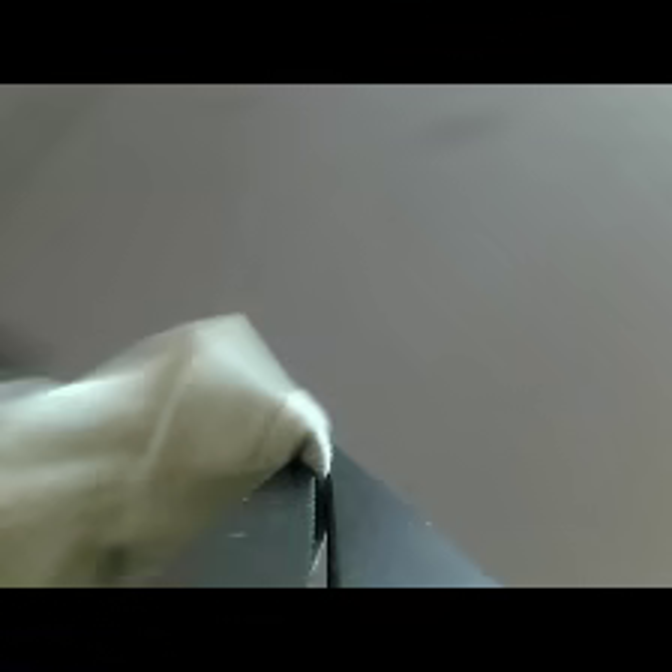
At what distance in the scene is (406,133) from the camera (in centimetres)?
42.2

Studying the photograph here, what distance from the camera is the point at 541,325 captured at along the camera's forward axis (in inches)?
16.15

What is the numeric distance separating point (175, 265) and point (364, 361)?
0.115m

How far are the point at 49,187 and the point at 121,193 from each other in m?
0.038

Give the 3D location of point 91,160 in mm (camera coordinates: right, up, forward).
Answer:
(-121, 103, 394)

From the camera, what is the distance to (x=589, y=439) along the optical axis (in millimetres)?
406

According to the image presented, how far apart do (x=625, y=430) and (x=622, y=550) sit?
2.61 inches

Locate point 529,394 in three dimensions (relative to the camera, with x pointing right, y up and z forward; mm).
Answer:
(121, -26, 405)

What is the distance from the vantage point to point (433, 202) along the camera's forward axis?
0.416 m

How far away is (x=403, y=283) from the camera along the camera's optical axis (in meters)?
0.405

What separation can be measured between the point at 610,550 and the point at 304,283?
8.78 inches

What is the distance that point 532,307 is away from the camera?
0.411 meters

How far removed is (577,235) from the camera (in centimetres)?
42.4

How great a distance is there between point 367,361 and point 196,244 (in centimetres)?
11.3

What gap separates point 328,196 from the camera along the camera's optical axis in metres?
0.408

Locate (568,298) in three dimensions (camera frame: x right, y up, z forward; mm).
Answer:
(147, 28, 414)

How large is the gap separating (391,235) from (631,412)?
0.170 metres

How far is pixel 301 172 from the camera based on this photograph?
1.340 ft
